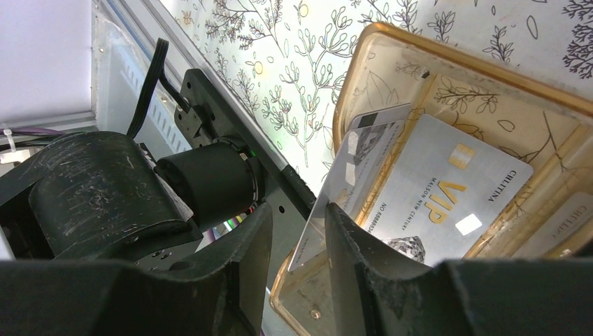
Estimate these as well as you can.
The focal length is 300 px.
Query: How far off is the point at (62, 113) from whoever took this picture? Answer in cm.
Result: 47 centimetres
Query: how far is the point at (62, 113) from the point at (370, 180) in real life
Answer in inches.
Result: 20 inches
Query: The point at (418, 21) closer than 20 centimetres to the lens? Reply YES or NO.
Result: YES
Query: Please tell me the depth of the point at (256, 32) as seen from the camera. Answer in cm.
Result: 21 centimetres
